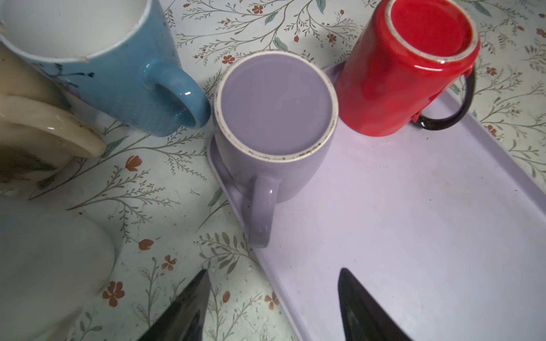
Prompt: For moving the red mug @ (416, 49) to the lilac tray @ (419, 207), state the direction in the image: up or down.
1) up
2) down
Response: 2

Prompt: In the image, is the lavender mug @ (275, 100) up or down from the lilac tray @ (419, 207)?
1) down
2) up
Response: 2

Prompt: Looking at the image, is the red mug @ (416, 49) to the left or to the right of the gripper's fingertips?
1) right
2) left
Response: 1

